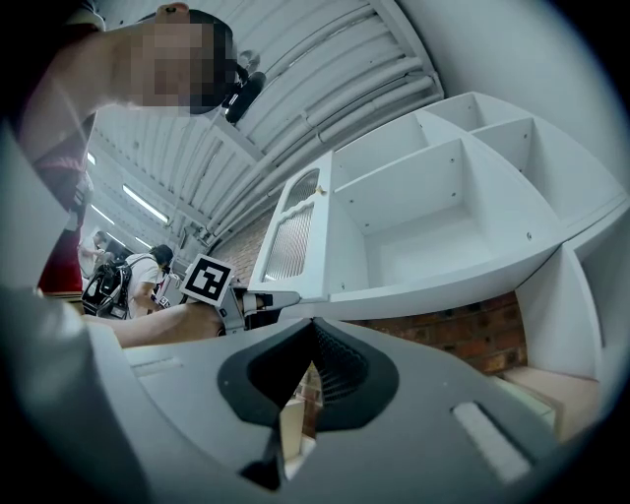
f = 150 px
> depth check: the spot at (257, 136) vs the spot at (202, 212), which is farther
the spot at (202, 212)
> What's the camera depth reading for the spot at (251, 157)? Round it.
1.4m
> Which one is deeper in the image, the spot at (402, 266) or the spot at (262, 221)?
the spot at (262, 221)
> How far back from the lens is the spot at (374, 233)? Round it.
0.6m
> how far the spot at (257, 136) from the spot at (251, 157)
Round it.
0.3m
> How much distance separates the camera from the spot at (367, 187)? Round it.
0.4m
